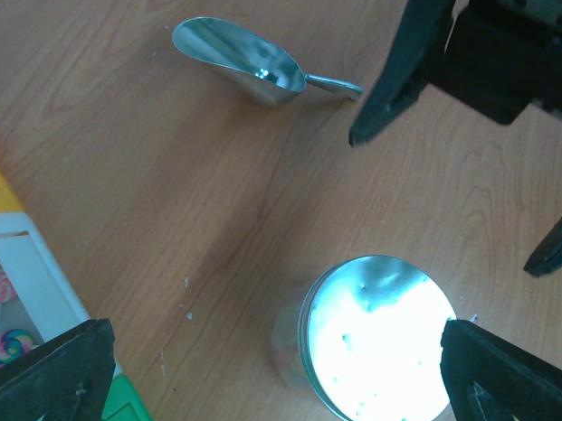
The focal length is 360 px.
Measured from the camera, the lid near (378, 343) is 17 centimetres away.
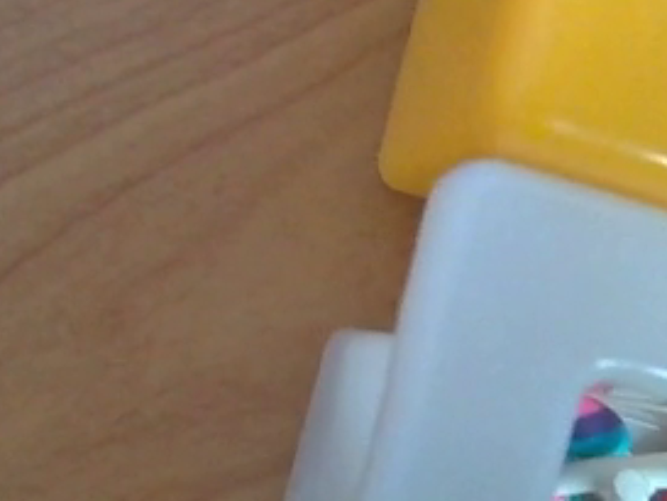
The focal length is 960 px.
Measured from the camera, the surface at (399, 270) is 13 centimetres away.
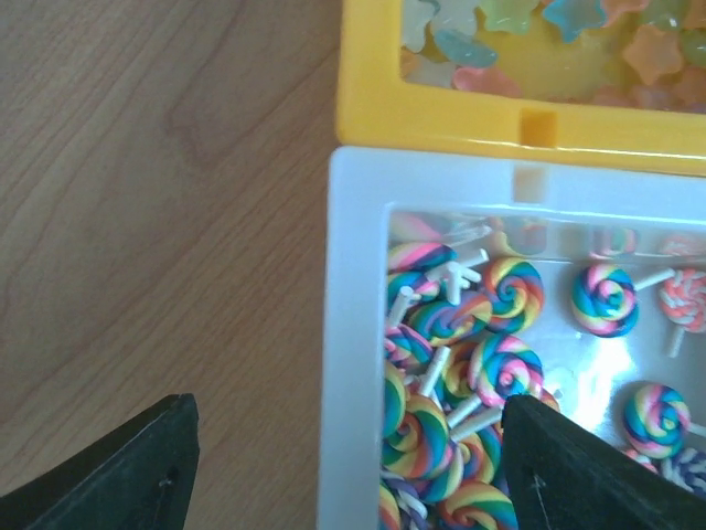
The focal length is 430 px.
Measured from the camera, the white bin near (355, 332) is 7 centimetres away.
